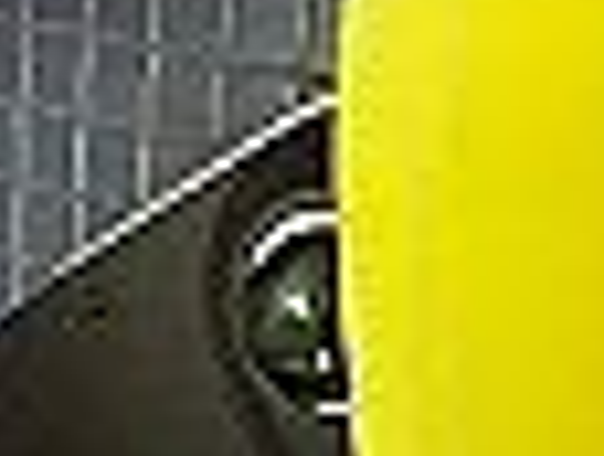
I need to know: is the surface at x=58, y=450 nearer the camera than the surface at x=259, y=365 is? Yes or no? -> no
I need to know: is the surface at x=206, y=90 nearer the camera than the surface at x=323, y=206 is? Yes or no? -> no
I need to know: is the surface at x=132, y=376 nearer the camera than the surface at x=143, y=26 is? Yes or no? -> yes
From this vantage point, how far off is the surface at x=323, y=365 (centimeters)? Number only. -> 22.7
How far is it from the surface at x=323, y=206 over to the surface at x=259, y=365 (centimeters)? Number only. -> 4.3
How far is the surface at x=206, y=90 located from the surface at x=323, y=365 (centimeters)? Number only. -> 39.1
How far is the surface at x=58, y=450 from the surface at x=132, y=376 (centimeters)? Number only. -> 4.4
